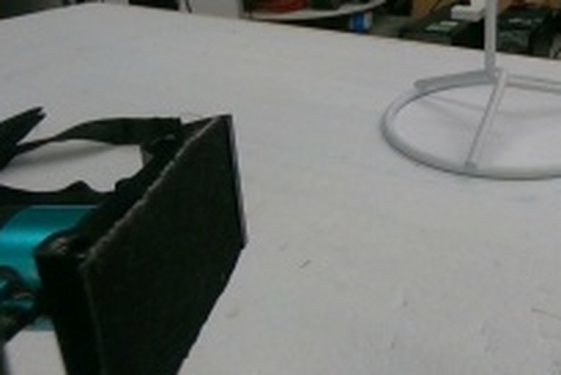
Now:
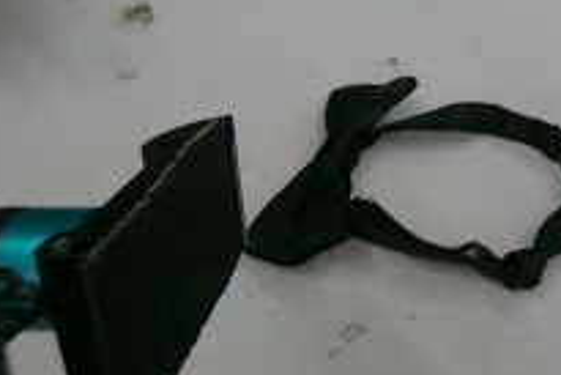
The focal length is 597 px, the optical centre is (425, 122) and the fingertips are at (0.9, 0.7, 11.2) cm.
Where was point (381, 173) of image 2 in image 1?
[10, 180]
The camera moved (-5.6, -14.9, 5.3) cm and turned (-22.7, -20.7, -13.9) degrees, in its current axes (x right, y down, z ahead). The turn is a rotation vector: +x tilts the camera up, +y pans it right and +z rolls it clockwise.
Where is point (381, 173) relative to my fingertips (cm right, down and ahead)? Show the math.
Same point in image 1: (10, 180)
Lens distortion: small
Corrected for the turn = (10, 180) rotated by (22.7, 20.7, 13.9) degrees = (285, -122)
Parallax in y = -122 - 173 = -295 px
Pixels from centre = -122 - 122 = -244 px
Depth = (focal length · move down - pixels from centre · move ahead) / parallax = (597 · (-14.9) - (-244) · 5.3) / (-295) = (-8895.3 - (-1293.2)) / (-295) = -7602.1 / (-295) = 25.8 cm
Right of the camera = (x - centre x) · depth / focal length = (381 - 425) · 25.8 / 597 = -1.9 cm
Down from the camera = (y - centre y) · depth / focal length = (173 - 122) · 25.8 / 597 = 2.2 cm
From the fingertips = (right, down, depth) - fingertips = (-1.9, 2.2, 25.8) - (0.9, 0.7, 11.2) = (-2.8, 1.5, 14.6) cm
Between the fingers? no
